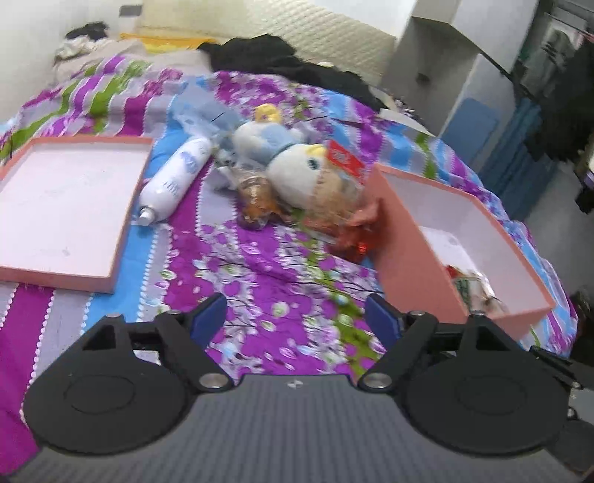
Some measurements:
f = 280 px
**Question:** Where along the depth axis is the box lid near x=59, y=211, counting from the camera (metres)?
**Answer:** Approx. 0.312 metres.

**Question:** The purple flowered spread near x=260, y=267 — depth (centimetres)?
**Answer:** Approx. 35.1 centimetres.

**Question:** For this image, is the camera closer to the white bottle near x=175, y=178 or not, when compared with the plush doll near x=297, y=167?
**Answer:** Yes.

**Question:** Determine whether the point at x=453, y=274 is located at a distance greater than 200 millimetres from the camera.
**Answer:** Yes.

